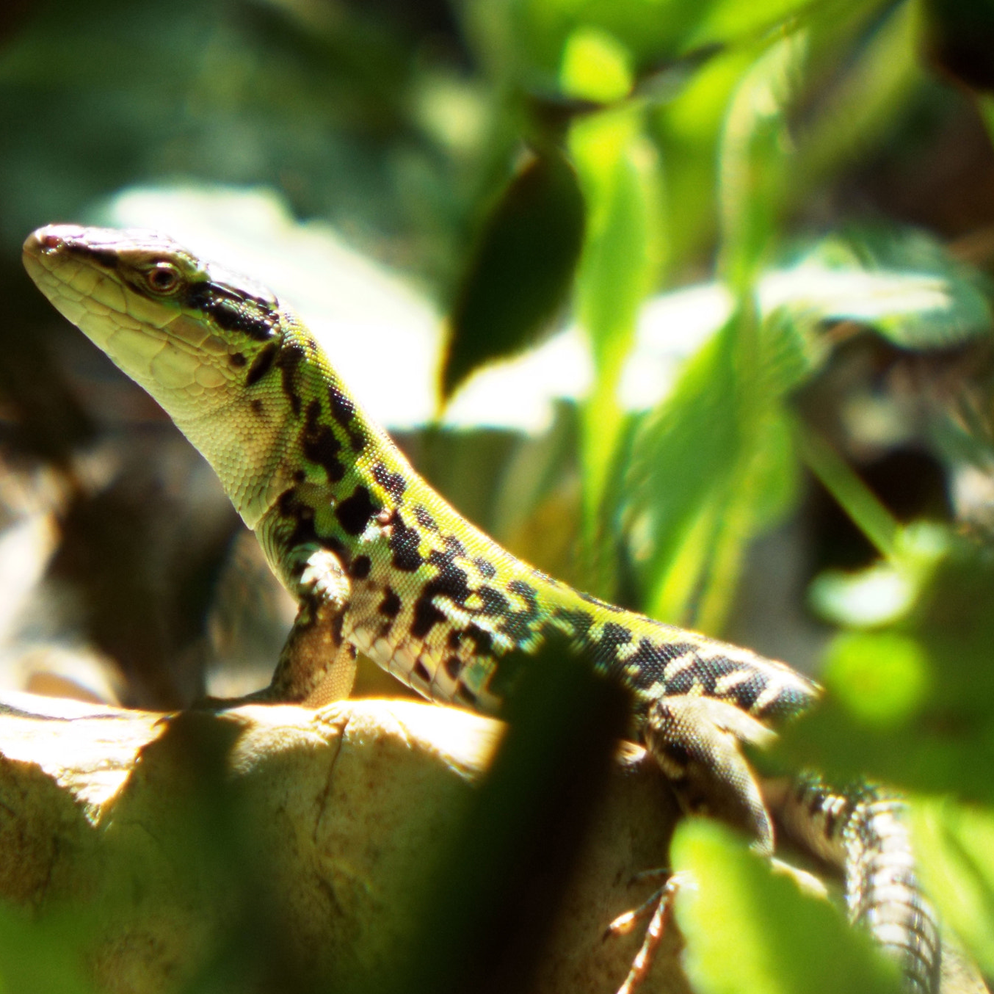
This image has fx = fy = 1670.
**Am I right that the lizard at (448, 570) is wider than 30 mm?**
No

**From the camera, how far is the lizard at (448, 570) in millimetres? A rough figure will do.**
114 mm

